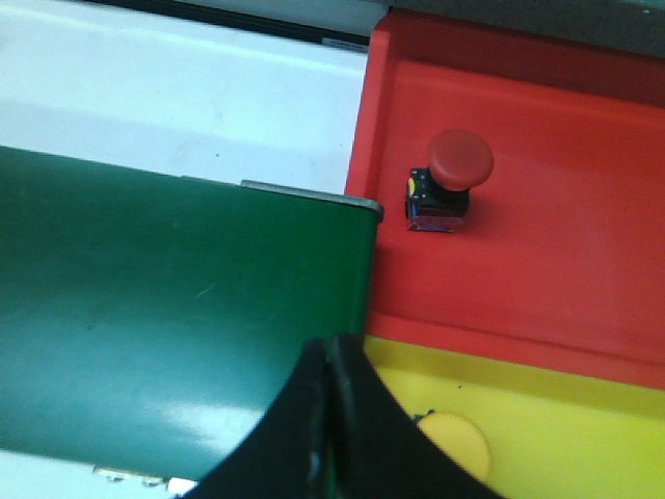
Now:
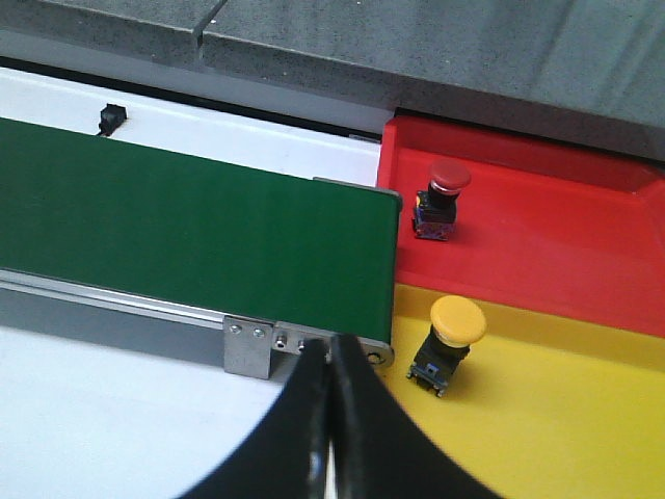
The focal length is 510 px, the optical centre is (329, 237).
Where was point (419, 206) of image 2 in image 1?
[413, 195]
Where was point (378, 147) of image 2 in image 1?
[364, 62]
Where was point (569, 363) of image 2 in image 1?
[607, 431]
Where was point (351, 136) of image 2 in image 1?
[326, 42]
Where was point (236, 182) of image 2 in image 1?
[116, 205]
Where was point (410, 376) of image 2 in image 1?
hidden
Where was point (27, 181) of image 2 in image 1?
out of view
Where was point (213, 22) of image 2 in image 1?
out of view
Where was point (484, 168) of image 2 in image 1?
[519, 91]
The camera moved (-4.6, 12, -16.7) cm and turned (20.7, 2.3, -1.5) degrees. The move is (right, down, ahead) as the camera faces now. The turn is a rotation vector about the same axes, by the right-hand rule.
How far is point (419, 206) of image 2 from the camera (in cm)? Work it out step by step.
In image 1: (413, 195)
Lens distortion: small
Corrected for the turn = (413, 195) rotated by (-20.7, -2.3, 1.5) degrees = (393, 385)
Disparity in y = 385 - 206 = 179 px
Pixels from centre = 385 - 237 = 148 px
Depth = (focal length * move down - pixels from centre * move ahead) / disparity = (510 * 12 - 148 * (-16.7)) / 179 = (6120 - (-2471.6)) / 179 = 8591.6 / 179 = 48.0 cm
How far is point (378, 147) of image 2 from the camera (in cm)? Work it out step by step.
In image 1: (364, 62)
Lens distortion: small
Corrected for the turn = (364, 62) rotated by (-20.7, -2.3, 1.5) degrees = (344, 253)
Disparity in y = 253 - 147 = 106 px
Pixels from centre = 253 - 237 = 16 px
Depth = (focal length * move down - pixels from centre * move ahead) / disparity = (510 * 12 - 16 * (-16.7)) / 106 = (6120 - (-267.2)) / 106 = 6387.2 / 106 = 60.3 cm
